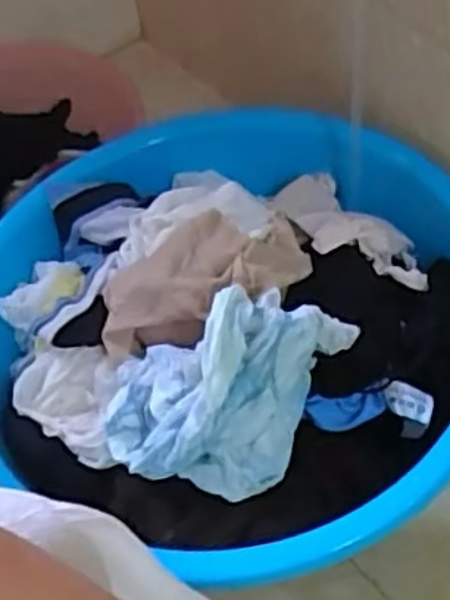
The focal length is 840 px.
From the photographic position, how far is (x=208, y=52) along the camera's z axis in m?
1.26

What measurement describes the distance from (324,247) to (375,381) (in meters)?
0.14

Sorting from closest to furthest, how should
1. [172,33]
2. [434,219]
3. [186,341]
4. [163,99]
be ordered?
[186,341]
[434,219]
[163,99]
[172,33]

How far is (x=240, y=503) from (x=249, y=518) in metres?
0.02

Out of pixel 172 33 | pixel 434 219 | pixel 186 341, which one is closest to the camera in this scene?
pixel 186 341

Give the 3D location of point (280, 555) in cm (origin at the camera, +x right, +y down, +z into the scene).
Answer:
(4.1, 18.1, 61.0)

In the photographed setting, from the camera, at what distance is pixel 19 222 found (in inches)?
33.73

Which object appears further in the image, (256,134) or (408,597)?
(256,134)

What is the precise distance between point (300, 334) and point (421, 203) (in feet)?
0.76

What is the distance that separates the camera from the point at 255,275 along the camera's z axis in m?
0.71

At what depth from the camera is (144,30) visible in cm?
131.9

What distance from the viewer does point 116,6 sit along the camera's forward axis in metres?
1.20

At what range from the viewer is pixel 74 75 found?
1105 millimetres

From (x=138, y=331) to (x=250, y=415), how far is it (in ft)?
0.43

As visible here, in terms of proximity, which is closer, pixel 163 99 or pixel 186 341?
pixel 186 341

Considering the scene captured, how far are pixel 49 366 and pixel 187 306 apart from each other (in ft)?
0.47

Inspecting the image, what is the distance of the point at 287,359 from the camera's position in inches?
25.67

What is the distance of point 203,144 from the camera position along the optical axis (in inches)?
36.18

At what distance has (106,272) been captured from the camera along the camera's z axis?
2.507ft

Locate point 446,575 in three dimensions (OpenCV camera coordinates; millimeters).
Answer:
(203, 252, 764)

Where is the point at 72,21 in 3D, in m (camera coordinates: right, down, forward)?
(-0.212, -0.394, 1.201)

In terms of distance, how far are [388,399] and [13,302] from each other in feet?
1.16
